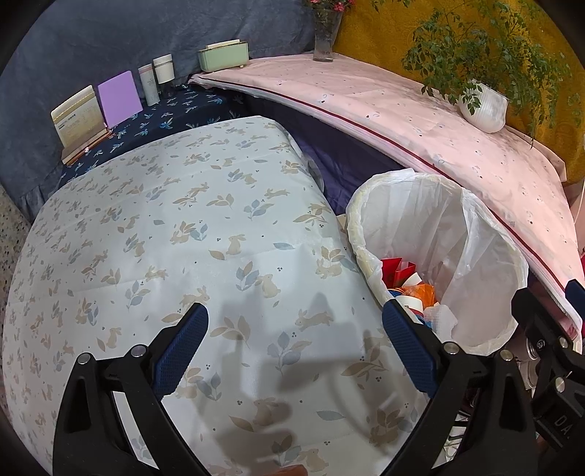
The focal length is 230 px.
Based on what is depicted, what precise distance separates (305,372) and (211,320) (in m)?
0.09

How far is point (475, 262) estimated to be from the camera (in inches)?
10.00

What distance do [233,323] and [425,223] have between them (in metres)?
0.32

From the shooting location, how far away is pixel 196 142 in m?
0.36

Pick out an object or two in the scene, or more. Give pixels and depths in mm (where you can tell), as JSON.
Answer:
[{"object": "bin", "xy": [475, 234], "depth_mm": 247}, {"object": "floral cloth", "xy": [165, 238], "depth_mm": 228}, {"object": "orange scrap", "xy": [291, 469]}, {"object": "green box", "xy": [223, 55], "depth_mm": 620}, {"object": "purple card", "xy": [121, 93]}]

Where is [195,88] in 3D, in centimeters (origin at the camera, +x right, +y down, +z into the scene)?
(-42.8, -64.7, 75.2)

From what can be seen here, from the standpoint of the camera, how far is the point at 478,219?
9.48 inches

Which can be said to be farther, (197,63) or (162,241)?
(197,63)

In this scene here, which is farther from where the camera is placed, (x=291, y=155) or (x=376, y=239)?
(x=376, y=239)

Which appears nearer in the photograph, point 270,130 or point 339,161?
point 270,130

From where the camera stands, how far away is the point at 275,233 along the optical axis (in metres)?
0.23

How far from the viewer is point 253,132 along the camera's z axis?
0.38 m

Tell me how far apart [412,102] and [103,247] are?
28.41 inches

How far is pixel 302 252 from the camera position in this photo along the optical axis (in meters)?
0.21

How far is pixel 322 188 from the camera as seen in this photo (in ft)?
2.00

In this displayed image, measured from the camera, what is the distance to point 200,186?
282mm

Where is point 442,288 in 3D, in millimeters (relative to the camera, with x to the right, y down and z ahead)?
(259, 87, 321)

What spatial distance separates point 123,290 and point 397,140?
42.6 cm
